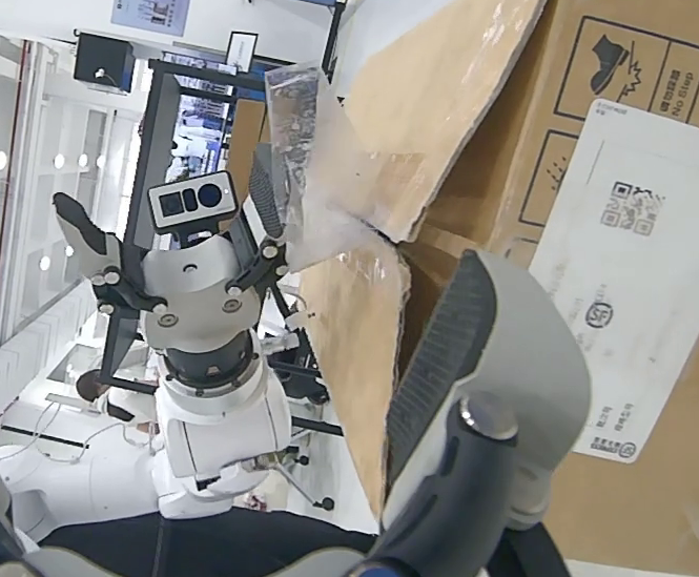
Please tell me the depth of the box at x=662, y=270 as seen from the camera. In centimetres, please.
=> 22.0 cm
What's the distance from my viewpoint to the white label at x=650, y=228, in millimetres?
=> 213 mm
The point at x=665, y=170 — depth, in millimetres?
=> 207 mm
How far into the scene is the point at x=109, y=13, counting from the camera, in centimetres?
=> 349.8 cm
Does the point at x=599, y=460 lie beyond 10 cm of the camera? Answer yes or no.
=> Yes
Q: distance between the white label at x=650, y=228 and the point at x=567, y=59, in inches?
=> 2.8 in
